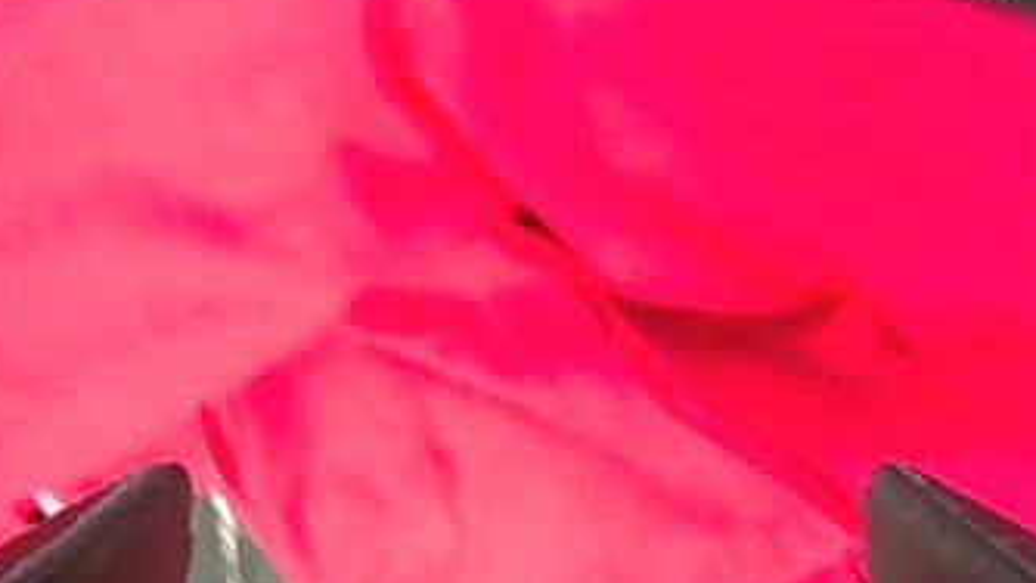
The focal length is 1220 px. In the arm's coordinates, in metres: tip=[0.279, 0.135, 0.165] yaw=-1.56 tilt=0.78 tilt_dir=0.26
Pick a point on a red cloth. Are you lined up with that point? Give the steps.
Red cloth: at (528, 240)
Spot straight below the gripper: (664, 362)
Gap right in the image: about -0.032 m
Gap up in the image: about 0.026 m
Image right, in the arm's axes = (cos(yaw), sin(yaw)) = (cos(-1.56), sin(-1.56)) = (0.011, -1.000)
Image up, in the arm's axes = (-sin(yaw), cos(yaw)) = (1.000, 0.011)
Move = gap right * image right + gap up * image up = -0.032 * (0.011, -1.000) + 0.026 * (1.000, 0.011) = (0.026, 0.032) m
Target = tip + move = (0.279, 0.135) + (0.026, 0.032) = (0.305, 0.167) m
Distance to move = sqrt(0.026^2 + 0.032^2) = 0.041 m
Lined up (within 0.02 m)? 0.041 >= 0.02, so no
